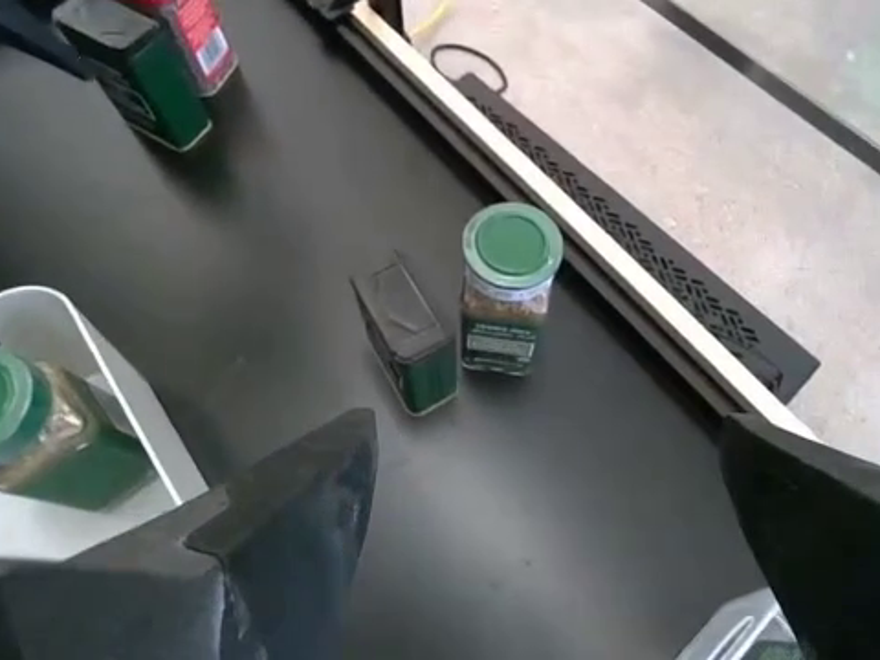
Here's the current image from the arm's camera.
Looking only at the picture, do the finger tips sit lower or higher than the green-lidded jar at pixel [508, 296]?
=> lower
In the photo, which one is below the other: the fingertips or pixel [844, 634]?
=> pixel [844, 634]
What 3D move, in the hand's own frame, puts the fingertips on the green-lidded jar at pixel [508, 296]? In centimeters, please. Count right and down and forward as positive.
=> (-0.5, 2.1, 15.5)
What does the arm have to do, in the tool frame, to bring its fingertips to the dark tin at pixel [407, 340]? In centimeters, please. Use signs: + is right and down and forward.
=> (-5.0, 4.1, 15.2)
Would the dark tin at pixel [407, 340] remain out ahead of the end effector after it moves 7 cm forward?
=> yes
